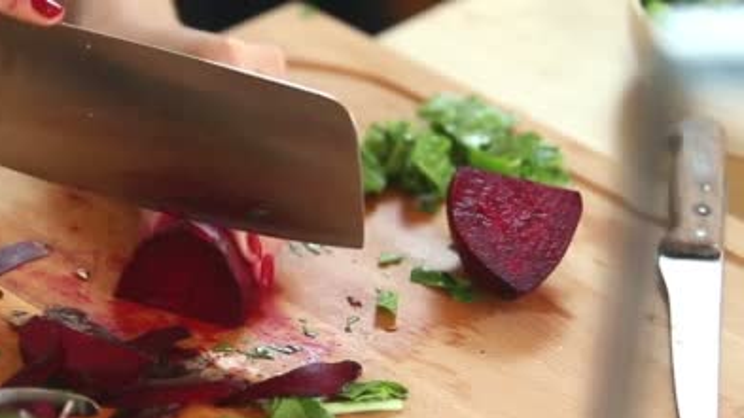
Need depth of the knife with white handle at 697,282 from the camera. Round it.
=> Approx. 46 in
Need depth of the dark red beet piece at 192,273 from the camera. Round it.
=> Approx. 46 in
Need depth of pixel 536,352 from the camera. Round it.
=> Approx. 46 in
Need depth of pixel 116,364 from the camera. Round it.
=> Approx. 44 in
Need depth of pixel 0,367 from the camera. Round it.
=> Approx. 45 in
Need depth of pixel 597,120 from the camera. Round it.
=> Approx. 55 in
